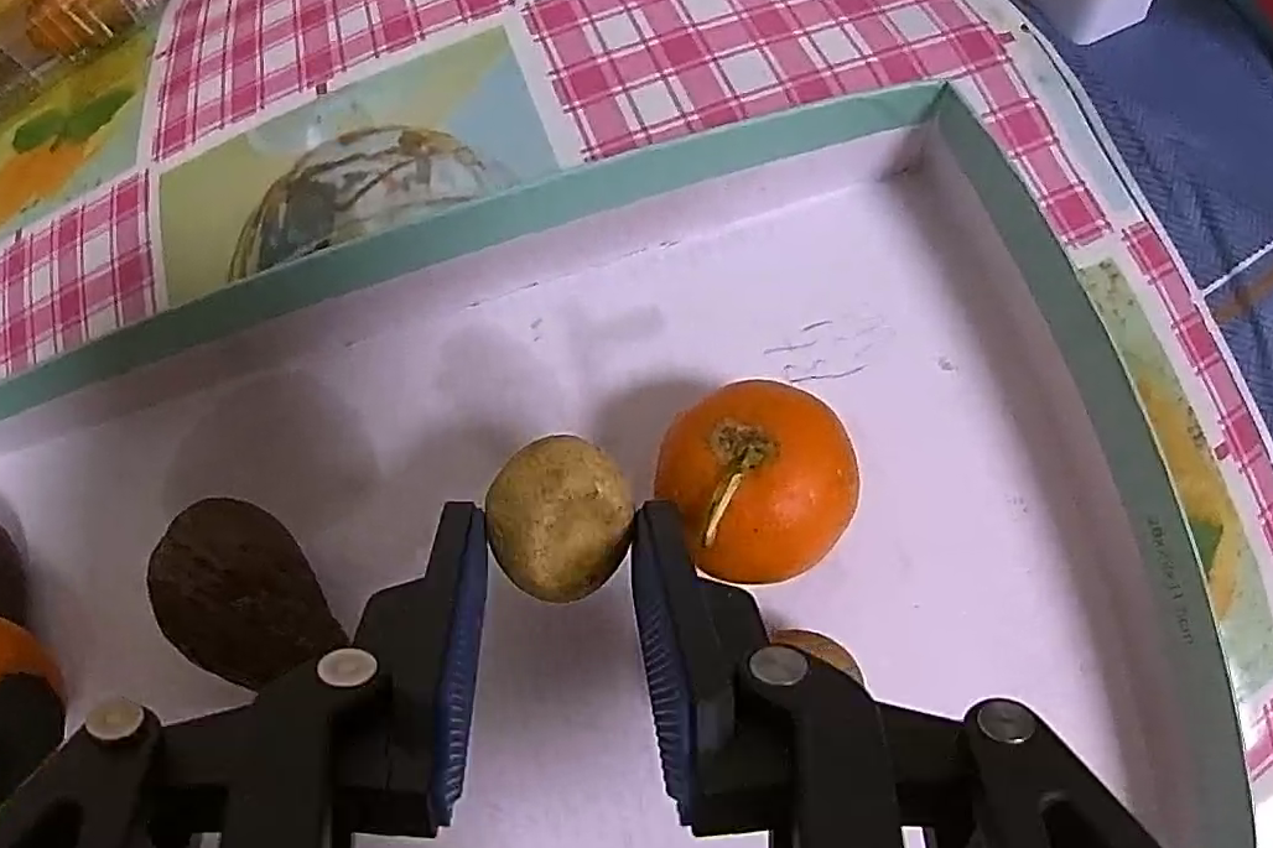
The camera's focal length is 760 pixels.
If the image were flipped horizontally, which would be further left, the small brownish fruit @ <556, 504> or the orange @ <755, 464>?
1: the orange 2: the small brownish fruit
=> 1: the orange
If the small brownish fruit @ <556, 504> were nudged slightly to the right in the image, would the gap between it and the orange @ <755, 464> in the photo shrink?
1: yes 2: no
=> 1: yes
